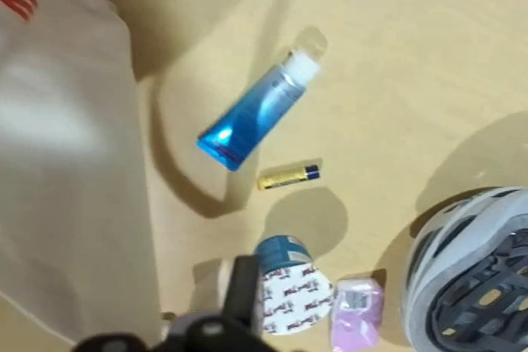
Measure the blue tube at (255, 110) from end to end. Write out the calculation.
True span: about 14.2 cm
Endpoints: (214, 157), (304, 54)
Apparent span = sqrt((304 - 214)^2 + (157 - 54)^2) = 137 px
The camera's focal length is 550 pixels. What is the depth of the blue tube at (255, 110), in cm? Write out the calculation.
Depth = focal length * true span / apparent span = 550 * 14.2 / 137 = 57.0 cm
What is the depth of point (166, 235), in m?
0.637
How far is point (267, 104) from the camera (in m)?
0.552
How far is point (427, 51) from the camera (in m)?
0.577
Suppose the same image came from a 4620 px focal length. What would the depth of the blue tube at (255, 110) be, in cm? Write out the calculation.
Depth = focal length * true span / apparent span = 4620 * 14.2 / 137 = 478.9 cm
